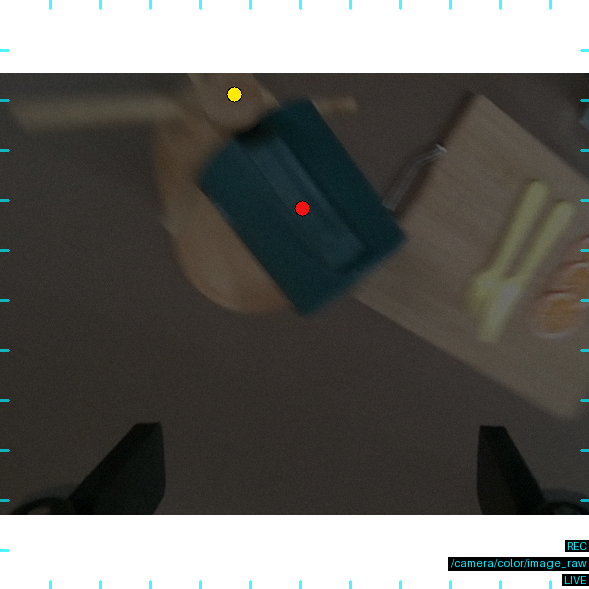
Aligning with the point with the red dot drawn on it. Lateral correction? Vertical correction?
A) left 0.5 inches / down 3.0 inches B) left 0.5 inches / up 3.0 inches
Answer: B
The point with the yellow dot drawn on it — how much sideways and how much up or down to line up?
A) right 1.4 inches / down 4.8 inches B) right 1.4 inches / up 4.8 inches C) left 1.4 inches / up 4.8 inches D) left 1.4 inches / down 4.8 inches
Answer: C
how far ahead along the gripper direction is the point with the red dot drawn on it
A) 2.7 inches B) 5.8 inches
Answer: A
